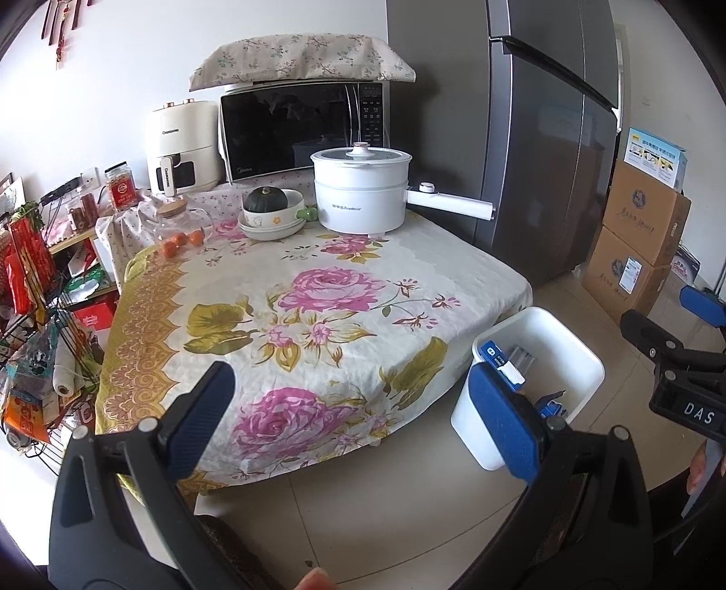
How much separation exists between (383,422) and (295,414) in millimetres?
163

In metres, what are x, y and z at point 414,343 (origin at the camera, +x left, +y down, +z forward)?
(-0.085, 0.077, 0.362)

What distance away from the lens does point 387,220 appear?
60.9cm

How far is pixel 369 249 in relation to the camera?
58.2 centimetres

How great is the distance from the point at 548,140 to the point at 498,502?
889mm

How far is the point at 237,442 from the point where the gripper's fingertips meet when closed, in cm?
25.8

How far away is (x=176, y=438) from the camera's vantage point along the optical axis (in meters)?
0.06

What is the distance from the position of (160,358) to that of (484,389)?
1.385ft

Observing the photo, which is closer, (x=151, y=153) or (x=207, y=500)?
(x=207, y=500)

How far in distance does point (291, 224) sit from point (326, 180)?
0.13 m

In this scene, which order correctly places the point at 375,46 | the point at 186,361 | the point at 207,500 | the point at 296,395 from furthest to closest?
the point at 375,46
the point at 207,500
the point at 186,361
the point at 296,395

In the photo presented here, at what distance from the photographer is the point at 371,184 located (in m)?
0.54

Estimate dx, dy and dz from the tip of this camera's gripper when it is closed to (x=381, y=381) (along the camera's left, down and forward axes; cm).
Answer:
(-3.9, 8.7, 20.8)

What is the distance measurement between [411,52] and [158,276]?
40.01 inches

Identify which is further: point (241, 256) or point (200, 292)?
point (241, 256)

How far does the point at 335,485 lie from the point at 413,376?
0.31 m

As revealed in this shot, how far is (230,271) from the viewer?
1.747ft

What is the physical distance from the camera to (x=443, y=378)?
1.540 ft

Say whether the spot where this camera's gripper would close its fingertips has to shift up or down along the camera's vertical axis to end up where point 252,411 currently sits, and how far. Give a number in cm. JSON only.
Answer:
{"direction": "down", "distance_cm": 11.3}

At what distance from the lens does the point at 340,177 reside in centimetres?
54.4

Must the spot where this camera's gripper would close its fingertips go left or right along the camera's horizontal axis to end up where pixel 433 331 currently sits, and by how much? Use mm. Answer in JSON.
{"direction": "right", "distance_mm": 117}

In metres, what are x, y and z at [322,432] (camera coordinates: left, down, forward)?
(0.038, 0.196, 0.334)

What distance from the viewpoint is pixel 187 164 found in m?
0.65

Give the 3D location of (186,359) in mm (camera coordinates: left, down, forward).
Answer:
(237, 106, 343)

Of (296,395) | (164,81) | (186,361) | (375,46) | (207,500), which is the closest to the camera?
(296,395)

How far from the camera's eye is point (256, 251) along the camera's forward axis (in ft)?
1.94
